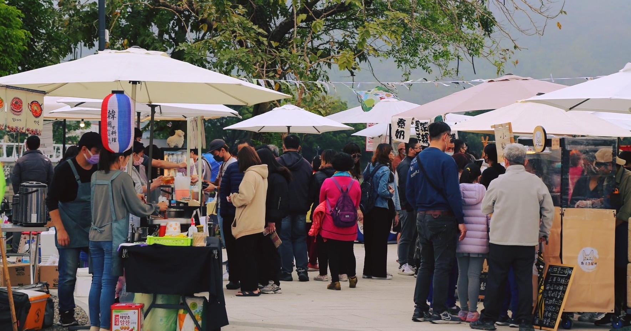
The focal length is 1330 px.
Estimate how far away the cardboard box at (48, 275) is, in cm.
1660.9
